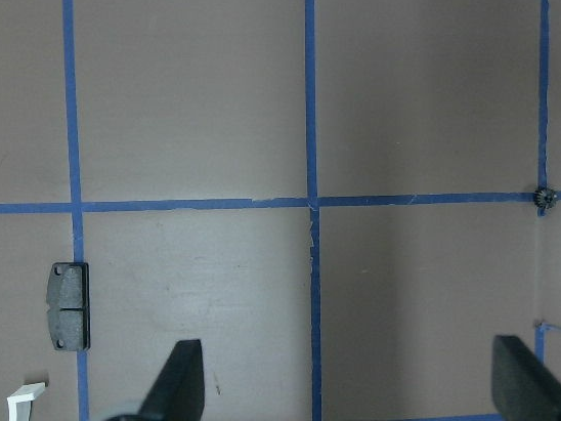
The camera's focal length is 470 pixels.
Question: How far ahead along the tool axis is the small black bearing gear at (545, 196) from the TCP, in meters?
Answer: 0.341 m.

